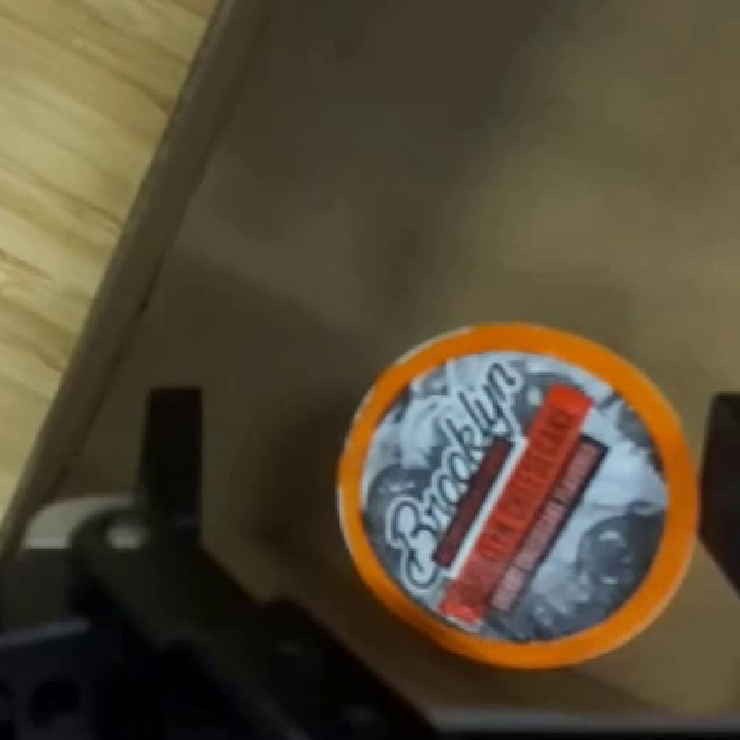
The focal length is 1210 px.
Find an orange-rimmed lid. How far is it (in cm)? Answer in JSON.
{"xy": [517, 469], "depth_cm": 16.8}
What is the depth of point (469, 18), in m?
0.210
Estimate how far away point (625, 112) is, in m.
0.212
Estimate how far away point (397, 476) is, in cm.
17.2
